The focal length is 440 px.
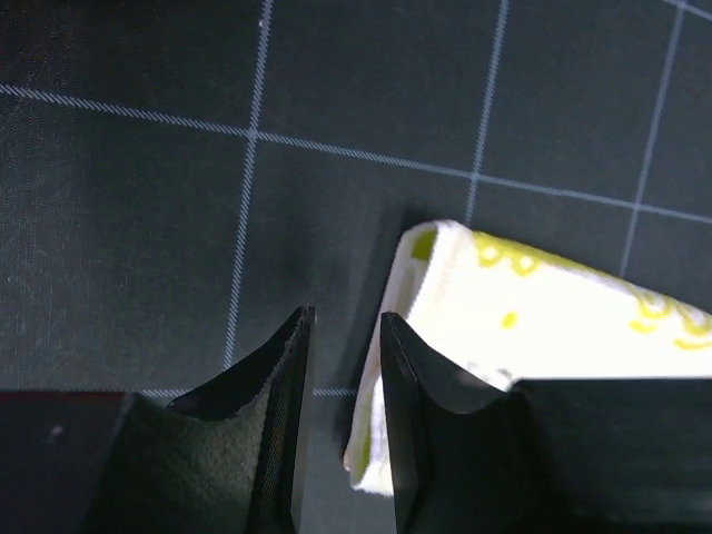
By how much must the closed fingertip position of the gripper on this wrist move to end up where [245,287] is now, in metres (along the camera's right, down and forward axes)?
(-0.043, -0.011, 0.032)

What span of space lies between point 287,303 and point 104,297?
0.070m

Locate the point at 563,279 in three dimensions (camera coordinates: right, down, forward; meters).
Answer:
(0.096, 0.005, 0.203)

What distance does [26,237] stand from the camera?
0.502 feet

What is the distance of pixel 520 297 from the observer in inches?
7.85

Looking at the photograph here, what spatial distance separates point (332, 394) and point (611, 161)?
0.626ft

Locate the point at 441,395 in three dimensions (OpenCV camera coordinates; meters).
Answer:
(0.015, 0.022, 0.077)

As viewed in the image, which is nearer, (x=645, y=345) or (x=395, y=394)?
(x=395, y=394)

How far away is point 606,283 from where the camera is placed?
21.6cm

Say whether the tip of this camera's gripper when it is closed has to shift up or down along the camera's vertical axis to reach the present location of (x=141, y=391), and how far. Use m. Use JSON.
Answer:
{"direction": "down", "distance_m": 0.031}

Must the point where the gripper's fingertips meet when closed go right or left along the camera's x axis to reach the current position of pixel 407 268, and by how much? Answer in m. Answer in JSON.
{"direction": "right", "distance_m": 0.025}

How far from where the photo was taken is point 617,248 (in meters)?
0.245

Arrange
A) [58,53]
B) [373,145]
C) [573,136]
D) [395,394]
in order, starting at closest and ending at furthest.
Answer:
[395,394] < [58,53] < [373,145] < [573,136]

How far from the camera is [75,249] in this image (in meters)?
0.159

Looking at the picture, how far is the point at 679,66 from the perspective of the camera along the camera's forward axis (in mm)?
237

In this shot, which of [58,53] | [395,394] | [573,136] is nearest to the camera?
[395,394]

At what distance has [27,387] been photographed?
0.161m

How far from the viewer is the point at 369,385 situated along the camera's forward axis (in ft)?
0.618

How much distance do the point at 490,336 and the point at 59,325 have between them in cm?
17.9

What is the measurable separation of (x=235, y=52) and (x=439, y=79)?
0.088 meters

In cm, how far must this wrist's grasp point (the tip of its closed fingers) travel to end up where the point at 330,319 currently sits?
4.8

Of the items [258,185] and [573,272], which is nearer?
[258,185]

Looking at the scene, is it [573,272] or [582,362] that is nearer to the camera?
[573,272]

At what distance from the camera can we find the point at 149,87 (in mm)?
158

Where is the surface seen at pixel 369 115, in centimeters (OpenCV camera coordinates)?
(0.5, -6.6, 18.6)

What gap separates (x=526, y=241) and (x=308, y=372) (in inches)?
5.80

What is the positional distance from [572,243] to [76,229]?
0.758 ft
